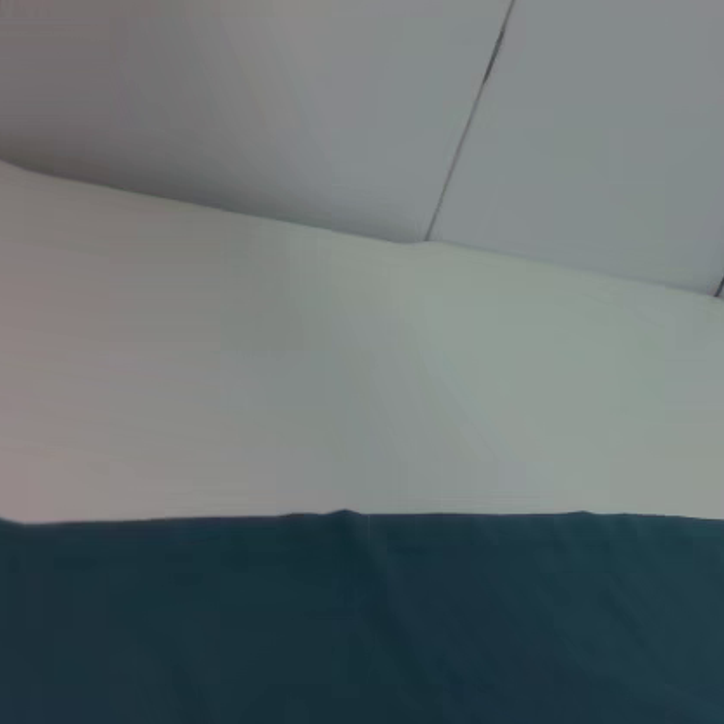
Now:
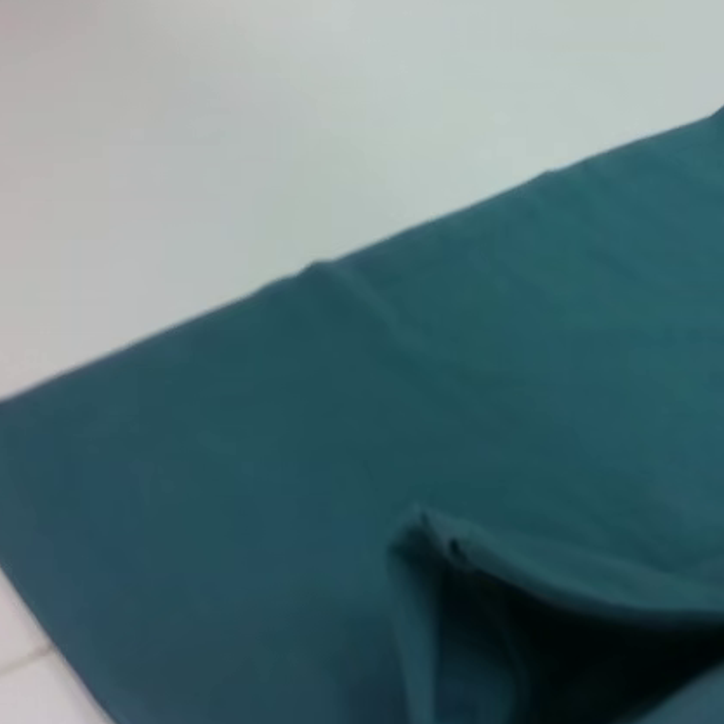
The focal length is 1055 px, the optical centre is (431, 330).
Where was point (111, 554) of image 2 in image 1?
out of view
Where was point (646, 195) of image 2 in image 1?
[673, 570]
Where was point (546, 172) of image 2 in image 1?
[582, 512]
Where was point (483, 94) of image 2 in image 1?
[543, 420]
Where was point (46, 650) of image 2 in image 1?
out of view
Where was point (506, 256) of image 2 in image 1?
[527, 576]
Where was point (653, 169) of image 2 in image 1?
[685, 548]
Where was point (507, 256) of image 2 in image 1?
[528, 576]
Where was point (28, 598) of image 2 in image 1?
out of view
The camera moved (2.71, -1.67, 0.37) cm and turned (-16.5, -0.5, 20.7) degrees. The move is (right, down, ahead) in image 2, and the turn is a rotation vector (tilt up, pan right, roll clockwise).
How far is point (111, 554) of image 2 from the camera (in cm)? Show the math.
In image 1: out of view, so can't triangulate
Depth: about 36.2 cm
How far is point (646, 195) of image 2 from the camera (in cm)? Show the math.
In image 1: (673, 570)
Lens distortion: small
Corrected for the turn = (673, 570) rotated by (16.5, 0.5, -20.7) degrees = (694, 167)
Disparity in x = 694 - 646 = 48 px
Pixels from centre = 694 - 431 = 263 px
Depth = (focal length * move right - pixels from centre * move ahead) / disparity = (1055 * 2.71 - 263 * 0.37) / 48 = (2859.05 - 97.31) / 48 = 2761.74 / 48 = 57.5 cm
